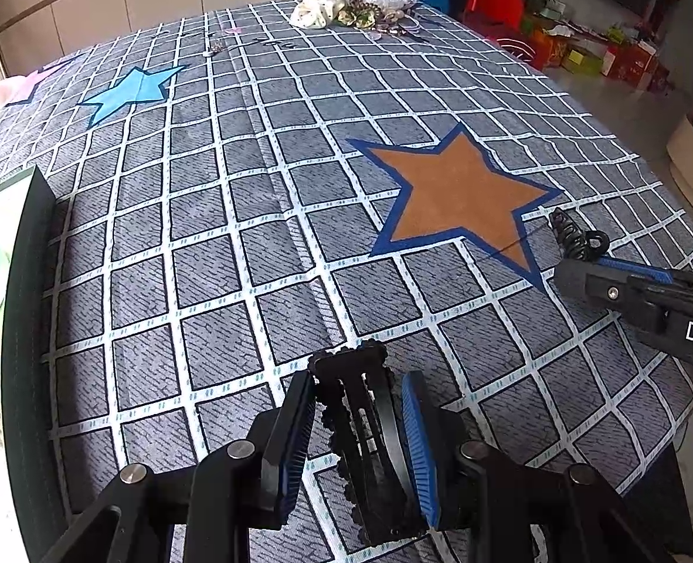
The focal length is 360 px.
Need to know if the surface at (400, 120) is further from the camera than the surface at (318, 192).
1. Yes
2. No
1

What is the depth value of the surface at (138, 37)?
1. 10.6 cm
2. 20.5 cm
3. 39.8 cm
3

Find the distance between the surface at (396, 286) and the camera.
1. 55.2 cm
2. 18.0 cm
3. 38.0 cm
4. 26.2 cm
2

